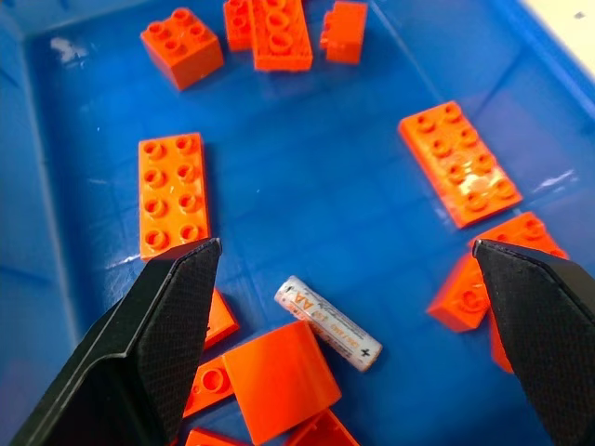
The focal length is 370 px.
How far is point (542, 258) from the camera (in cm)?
8.0
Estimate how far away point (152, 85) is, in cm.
19.9
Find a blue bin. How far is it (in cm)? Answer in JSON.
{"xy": [307, 213], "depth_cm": 17.2}
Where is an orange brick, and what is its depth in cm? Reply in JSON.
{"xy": [278, 379], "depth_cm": 12.2}
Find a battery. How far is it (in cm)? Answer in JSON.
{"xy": [327, 323], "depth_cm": 14.3}
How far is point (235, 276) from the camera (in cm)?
16.0
